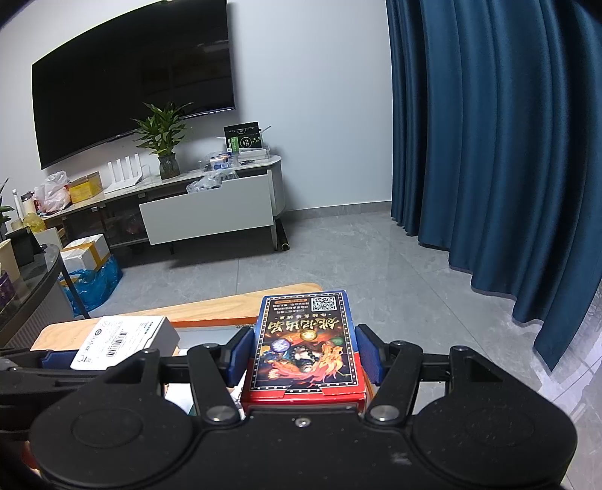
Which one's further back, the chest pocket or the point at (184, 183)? Not in this picture.
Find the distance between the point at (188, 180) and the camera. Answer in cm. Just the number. 119.5
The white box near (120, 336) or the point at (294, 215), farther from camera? point at (294, 215)
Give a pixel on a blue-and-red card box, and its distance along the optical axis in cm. (307, 343), 13.2 cm
